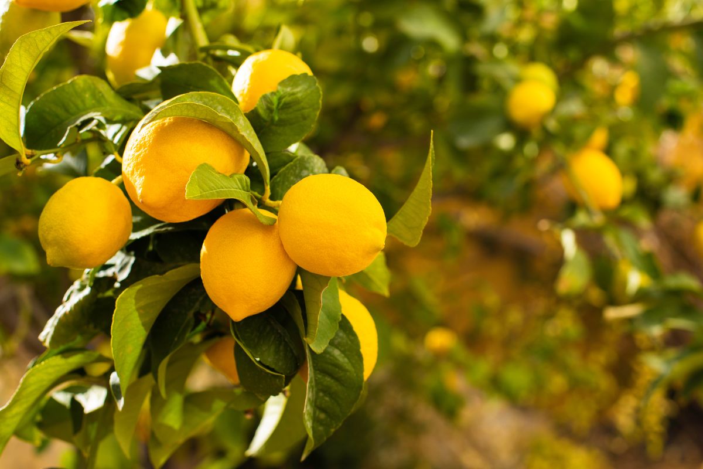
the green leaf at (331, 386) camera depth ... 45.2 cm
